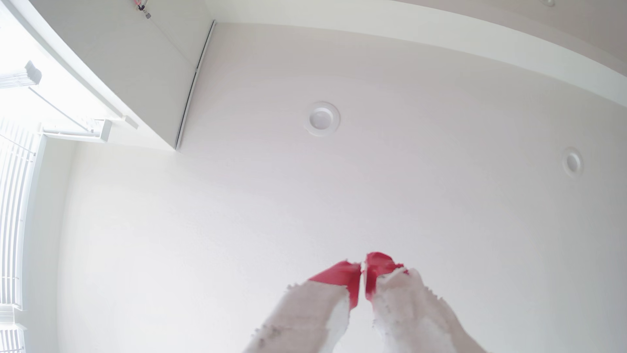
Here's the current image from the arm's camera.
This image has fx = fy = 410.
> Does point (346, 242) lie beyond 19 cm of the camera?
Yes.
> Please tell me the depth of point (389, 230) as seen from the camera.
44.5 cm.
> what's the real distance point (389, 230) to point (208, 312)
23.3 cm.
